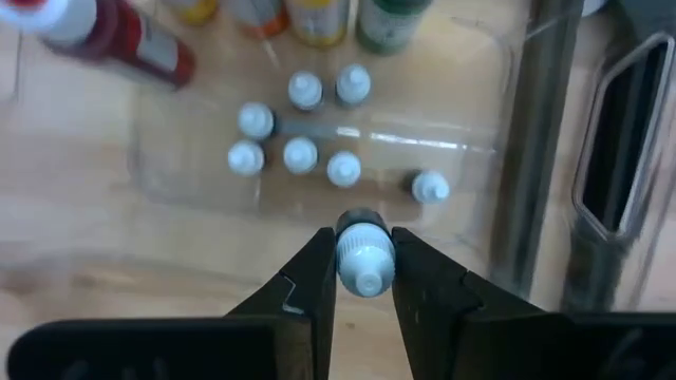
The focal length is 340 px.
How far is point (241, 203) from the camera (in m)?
0.220
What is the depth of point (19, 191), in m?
0.216
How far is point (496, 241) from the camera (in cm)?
22.3
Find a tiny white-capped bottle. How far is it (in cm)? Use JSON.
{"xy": [306, 91], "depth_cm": 16.7}
